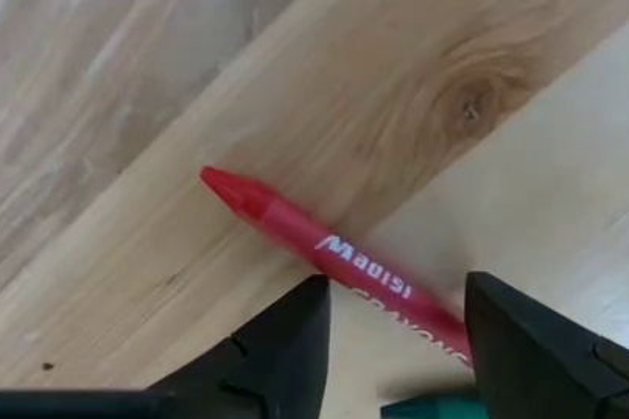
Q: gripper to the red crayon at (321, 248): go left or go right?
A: To line up with the red crayon at (321, 248), the gripper must shift left.
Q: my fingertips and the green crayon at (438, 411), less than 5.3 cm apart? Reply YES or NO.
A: YES.
